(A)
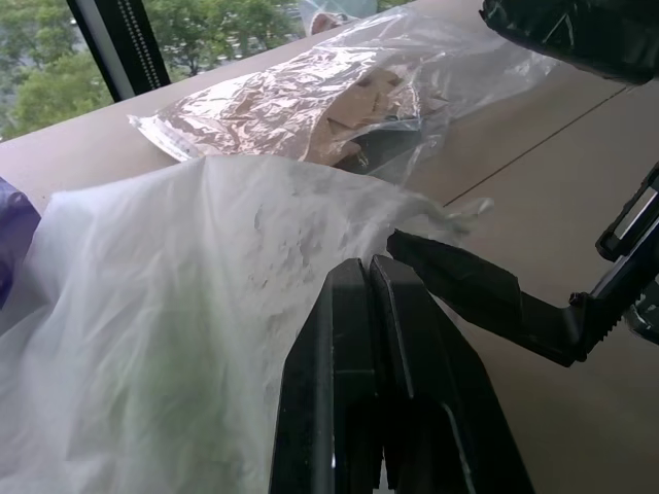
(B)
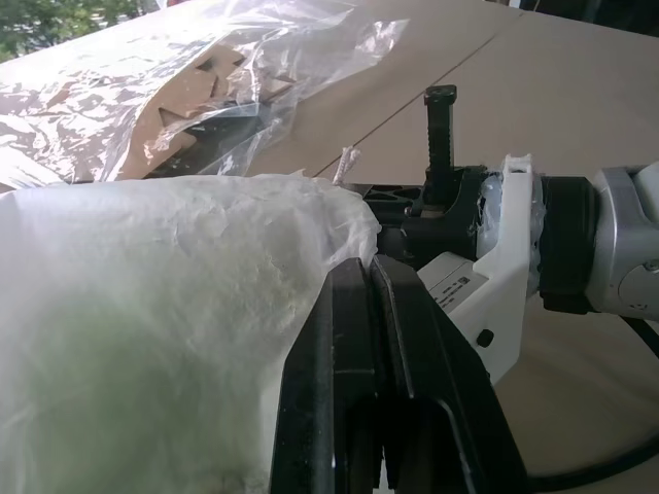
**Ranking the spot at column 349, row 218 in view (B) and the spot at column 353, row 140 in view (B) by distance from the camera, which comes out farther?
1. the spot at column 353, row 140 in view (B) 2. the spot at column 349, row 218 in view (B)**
1

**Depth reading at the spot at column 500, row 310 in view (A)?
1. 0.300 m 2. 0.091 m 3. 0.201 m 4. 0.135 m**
4

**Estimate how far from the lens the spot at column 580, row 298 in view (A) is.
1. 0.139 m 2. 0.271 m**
1

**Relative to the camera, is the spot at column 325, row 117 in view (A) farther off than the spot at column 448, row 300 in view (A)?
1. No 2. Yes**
2

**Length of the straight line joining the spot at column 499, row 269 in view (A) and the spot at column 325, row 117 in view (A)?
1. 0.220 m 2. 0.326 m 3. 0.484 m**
1

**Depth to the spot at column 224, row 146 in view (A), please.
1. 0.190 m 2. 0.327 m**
2

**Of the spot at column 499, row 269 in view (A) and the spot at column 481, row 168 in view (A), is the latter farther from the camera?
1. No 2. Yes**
2

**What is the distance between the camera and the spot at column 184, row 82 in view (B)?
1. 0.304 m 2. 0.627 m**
1

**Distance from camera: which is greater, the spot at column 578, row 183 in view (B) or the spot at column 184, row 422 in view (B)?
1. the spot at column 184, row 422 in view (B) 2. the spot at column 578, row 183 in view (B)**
2

